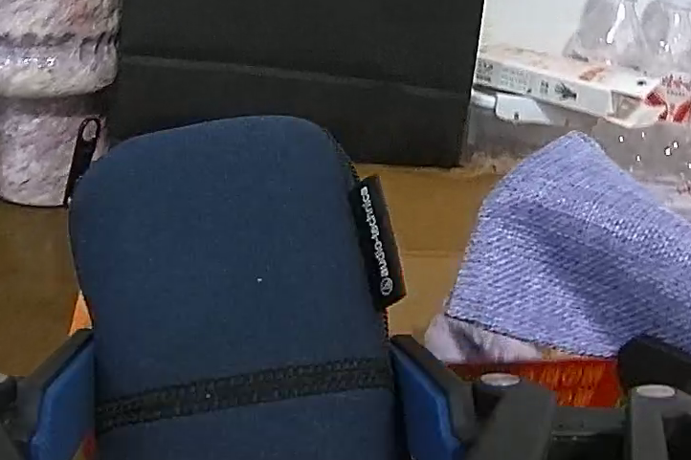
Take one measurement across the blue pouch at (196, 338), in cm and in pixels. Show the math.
Actual size: about 5.8 cm
Endpoints: (95, 348), (382, 321)
Apparent size = sqrt((382 - 95)^2 + (348 - 321)^2) = 288 px
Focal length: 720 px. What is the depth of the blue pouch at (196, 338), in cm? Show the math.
Depth = focal length * actual size / apparent size = 720 * 5.8 / 288 = 14.5 cm
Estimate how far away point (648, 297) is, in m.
0.170
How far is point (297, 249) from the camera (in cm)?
14.7
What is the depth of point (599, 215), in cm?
19.1
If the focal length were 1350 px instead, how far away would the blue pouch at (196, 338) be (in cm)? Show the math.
Depth = focal length * actual size / apparent size = 1350 * 5.8 / 288 = 27.2 cm
